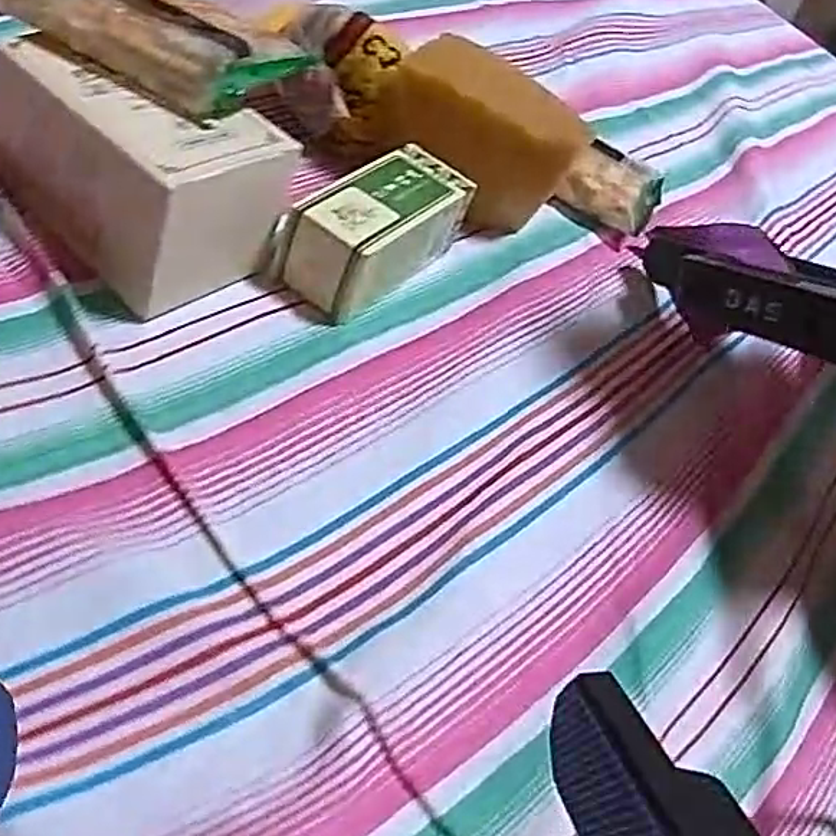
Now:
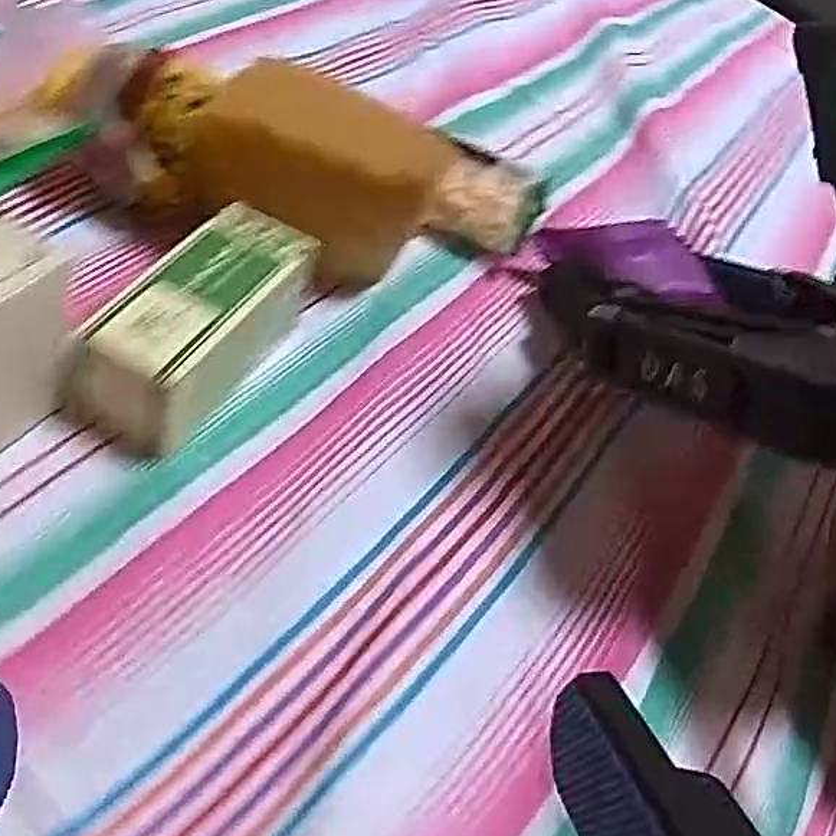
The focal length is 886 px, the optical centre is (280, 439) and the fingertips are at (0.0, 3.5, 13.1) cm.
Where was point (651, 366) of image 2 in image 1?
[733, 297]
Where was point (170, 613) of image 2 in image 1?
[336, 433]
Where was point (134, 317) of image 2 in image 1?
[335, 206]
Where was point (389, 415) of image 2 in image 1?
[518, 327]
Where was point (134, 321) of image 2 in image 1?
[335, 209]
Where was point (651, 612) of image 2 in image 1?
[711, 510]
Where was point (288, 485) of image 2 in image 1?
[435, 361]
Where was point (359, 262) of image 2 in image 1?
[502, 213]
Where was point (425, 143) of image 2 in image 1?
[572, 122]
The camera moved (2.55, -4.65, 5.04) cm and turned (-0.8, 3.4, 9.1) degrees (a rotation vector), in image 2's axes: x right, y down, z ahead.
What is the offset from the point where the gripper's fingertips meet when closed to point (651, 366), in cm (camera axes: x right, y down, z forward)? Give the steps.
In image 1: (733, 297)
Lens distortion: too large to triangulate
Depth by eye ~ 20.7 cm
Right of the camera ~ 9.2 cm
Down from the camera ~ -1.8 cm
Offset = (right, down, depth) - fingertips = (9.2, -1.8, 20.7) - (0.0, 3.5, 13.1) = (9.2, -5.3, 7.6) cm
If I closed now, would that point be between the fingertips? no
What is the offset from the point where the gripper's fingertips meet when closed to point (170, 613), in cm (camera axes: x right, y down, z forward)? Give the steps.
In image 1: (336, 433)
Lens distortion: small
Without the rotation = (336, 433) rotated by (0.8, -3.4, -9.1) degrees = (281, 416)
Shift in y = 416 - 613 = -197 px
Pixels from centre = 416 - 439 = -23 px
Depth = (focal length * move down - pixels from centre * move ahead) / shift = (886 * (-4.65) - (-23) * 5.04) / (-197) = (-4119.9 - (-115.92)) / (-197) = -4003.98 / (-197) = 20.3 cm
Right of the camera = (x - centre x) * depth / focal length = (170 - 280) * 20.3 / 886 = -2.5 cm
Down from the camera = (y - centre y) * depth / focal length = (613 - 439) * 20.3 / 886 = 4.0 cm
Offset = (right, down, depth) - fingertips = (-2.5, 4.0, 20.3) - (0.0, 3.5, 13.1) = (-2.5, 0.5, 7.2) cm
If I closed now, would that point be between the fingertips? no
